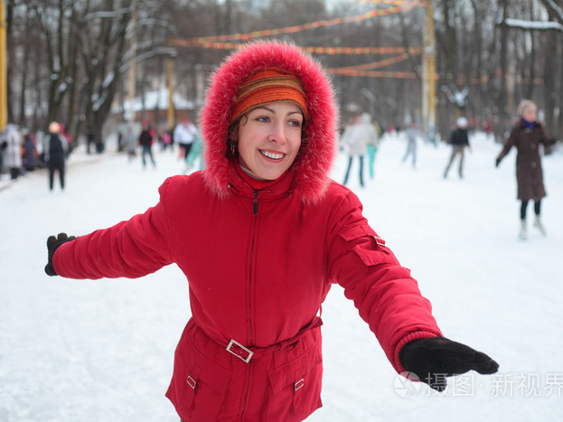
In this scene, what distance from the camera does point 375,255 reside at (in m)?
1.62

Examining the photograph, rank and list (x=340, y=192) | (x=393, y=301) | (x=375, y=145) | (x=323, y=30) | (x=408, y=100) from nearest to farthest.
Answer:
(x=393, y=301)
(x=340, y=192)
(x=375, y=145)
(x=323, y=30)
(x=408, y=100)

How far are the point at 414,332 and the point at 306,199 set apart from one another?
1.89 ft

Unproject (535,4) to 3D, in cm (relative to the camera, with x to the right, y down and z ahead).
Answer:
(1111, -905, 2489)

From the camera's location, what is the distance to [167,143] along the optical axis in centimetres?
3486

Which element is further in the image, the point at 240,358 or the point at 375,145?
the point at 375,145

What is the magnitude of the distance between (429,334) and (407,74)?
39.6 m

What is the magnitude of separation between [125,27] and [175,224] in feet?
97.2

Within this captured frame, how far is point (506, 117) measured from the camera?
1046 inches

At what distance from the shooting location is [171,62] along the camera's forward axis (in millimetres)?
35015

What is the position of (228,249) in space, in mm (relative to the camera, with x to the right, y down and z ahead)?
(-162, 118, 1718)

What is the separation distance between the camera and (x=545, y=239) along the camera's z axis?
7392mm

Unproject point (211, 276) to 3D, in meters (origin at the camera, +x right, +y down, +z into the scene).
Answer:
(-0.21, 0.20, 1.75)

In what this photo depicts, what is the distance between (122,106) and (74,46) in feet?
81.9

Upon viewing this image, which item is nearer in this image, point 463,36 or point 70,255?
point 70,255

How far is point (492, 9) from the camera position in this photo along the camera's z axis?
101ft

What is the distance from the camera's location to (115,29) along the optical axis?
29.9 meters

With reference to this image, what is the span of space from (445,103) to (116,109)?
50254 mm

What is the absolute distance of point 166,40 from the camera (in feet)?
103

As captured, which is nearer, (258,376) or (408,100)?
(258,376)

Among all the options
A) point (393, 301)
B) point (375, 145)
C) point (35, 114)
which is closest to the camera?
point (393, 301)

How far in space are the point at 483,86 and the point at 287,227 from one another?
4455cm

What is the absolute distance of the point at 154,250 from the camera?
189 centimetres
